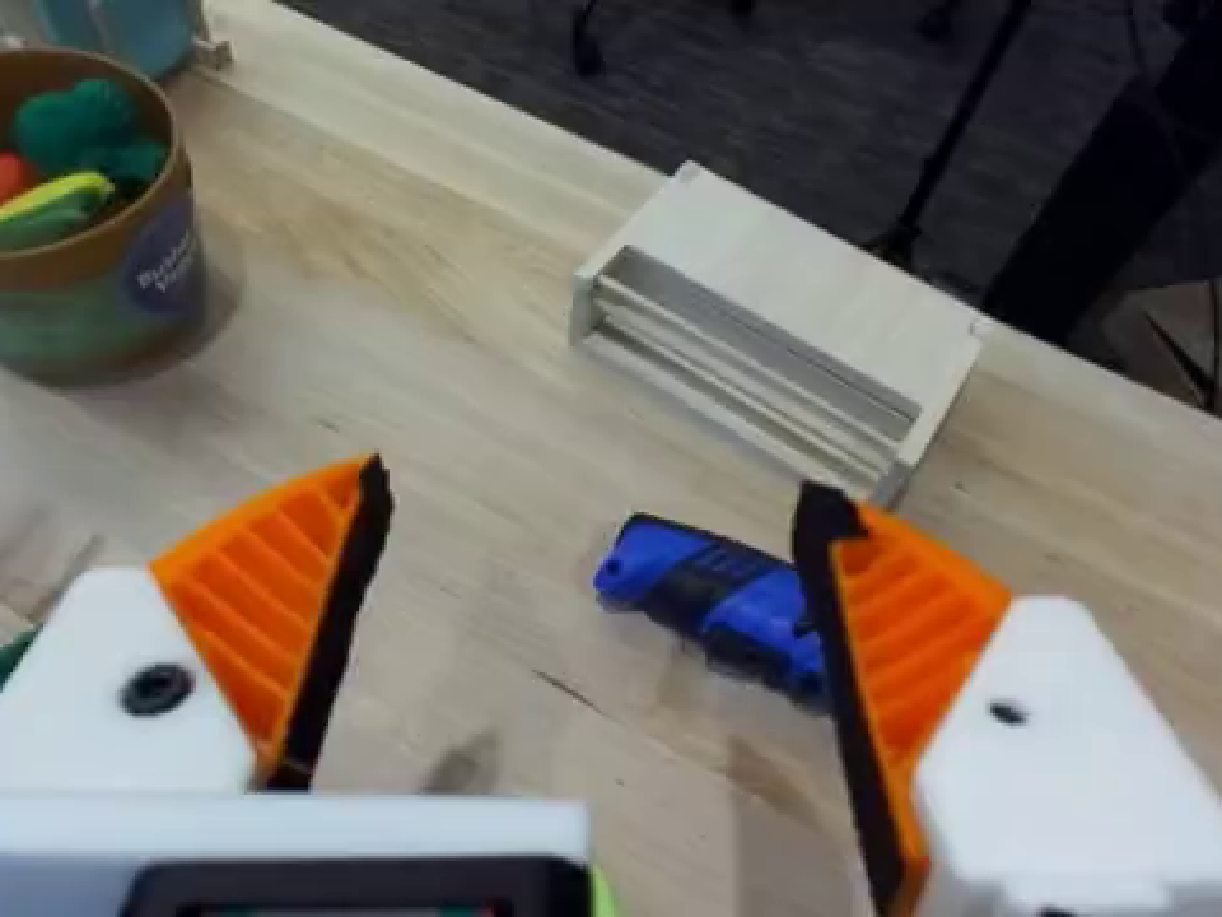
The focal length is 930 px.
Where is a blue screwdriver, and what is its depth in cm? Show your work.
Pixel: (716, 592)
Edge pixels: (704, 654), (750, 546)
Apparent size = √((750 - 704)² + (654 - 546)²) = 117 px
Real size ≈ 5.0 cm
Depth = focal length · real size / apparent size = 930 · 5.0 / 117 = 39.7 cm
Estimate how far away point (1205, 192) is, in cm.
207.5
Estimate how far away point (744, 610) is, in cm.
38.6
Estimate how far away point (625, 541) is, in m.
0.401
